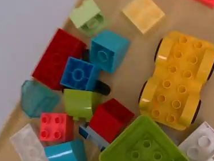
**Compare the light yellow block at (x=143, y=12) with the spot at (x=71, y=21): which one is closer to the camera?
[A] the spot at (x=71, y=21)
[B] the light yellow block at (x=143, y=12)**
[B] the light yellow block at (x=143, y=12)

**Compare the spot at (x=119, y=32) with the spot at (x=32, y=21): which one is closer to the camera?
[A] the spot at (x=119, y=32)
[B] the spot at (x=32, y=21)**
[A] the spot at (x=119, y=32)

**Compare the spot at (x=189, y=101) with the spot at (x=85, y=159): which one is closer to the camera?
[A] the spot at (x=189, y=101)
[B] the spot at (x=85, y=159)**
[A] the spot at (x=189, y=101)

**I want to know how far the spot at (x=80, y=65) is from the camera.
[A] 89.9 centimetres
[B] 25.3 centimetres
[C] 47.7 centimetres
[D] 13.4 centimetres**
[B] 25.3 centimetres

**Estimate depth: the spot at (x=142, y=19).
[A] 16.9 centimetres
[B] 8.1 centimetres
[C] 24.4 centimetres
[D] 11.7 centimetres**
[C] 24.4 centimetres

